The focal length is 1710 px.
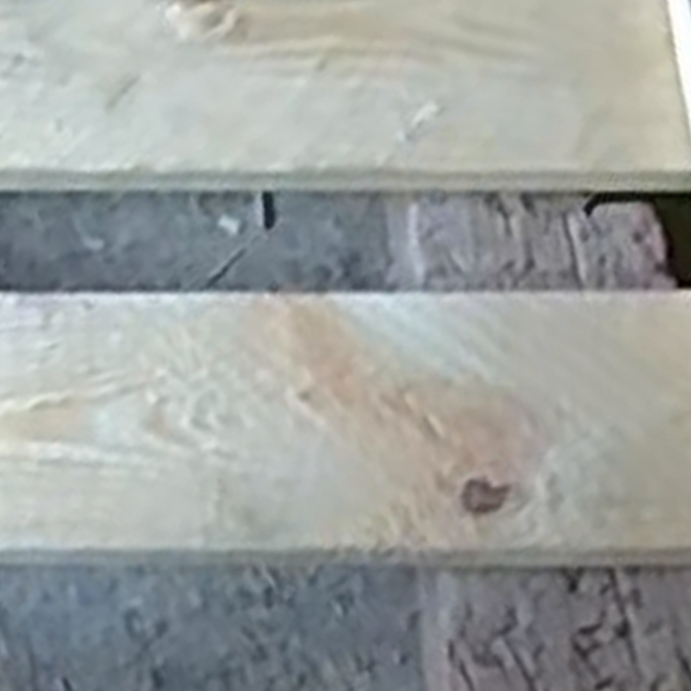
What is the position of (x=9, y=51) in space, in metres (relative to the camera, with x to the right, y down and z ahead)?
(-0.129, -0.113, 0.645)

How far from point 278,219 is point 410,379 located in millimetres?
165

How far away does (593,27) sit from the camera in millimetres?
668

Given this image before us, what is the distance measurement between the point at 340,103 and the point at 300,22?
0.126 ft

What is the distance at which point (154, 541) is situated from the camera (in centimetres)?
55.4

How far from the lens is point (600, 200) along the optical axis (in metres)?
0.657

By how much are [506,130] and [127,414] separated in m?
0.186

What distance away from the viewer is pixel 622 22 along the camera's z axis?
668 mm

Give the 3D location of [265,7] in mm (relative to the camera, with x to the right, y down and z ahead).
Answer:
(-31, -132, 662)

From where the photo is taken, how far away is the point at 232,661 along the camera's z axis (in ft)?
2.085

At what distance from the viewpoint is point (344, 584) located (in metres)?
0.656

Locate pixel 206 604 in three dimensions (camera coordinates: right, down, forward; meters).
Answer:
(-0.052, 0.097, 0.643)

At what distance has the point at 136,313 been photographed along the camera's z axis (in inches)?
23.38

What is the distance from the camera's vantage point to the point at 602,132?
2.138ft

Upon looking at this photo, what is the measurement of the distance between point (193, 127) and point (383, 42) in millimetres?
83

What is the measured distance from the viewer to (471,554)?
1.858 ft

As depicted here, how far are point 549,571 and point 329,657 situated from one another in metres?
0.103

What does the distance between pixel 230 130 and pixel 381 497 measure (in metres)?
0.157
